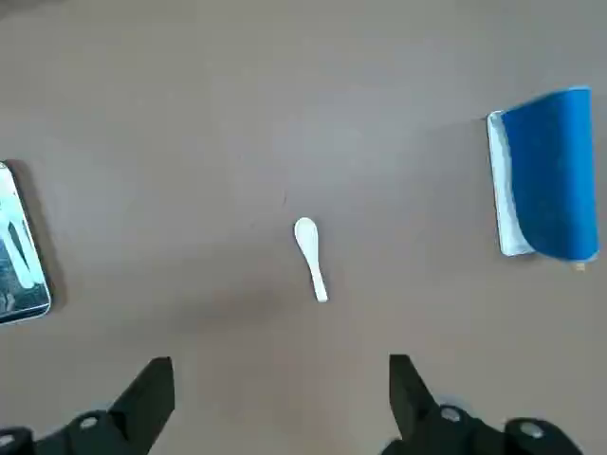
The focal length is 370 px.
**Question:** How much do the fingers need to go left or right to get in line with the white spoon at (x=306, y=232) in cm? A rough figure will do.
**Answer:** right by 1

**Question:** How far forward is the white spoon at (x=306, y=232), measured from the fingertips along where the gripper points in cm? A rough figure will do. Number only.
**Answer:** 45

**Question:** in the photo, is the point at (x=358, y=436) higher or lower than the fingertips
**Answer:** lower

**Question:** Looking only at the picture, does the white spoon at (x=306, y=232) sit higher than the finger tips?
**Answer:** yes

